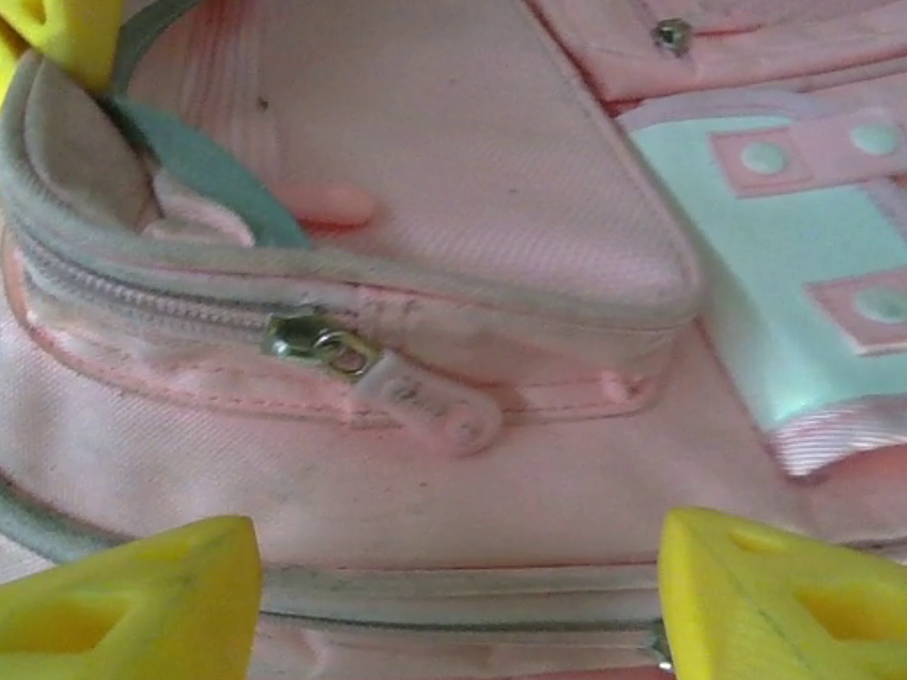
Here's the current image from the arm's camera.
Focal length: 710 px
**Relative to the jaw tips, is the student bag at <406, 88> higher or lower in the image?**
Higher.

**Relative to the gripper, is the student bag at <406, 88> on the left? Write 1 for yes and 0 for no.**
1

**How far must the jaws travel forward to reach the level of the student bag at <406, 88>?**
0.153 m.

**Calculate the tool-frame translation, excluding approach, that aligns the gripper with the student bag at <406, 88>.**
0.013 m left; 0.031 m up.

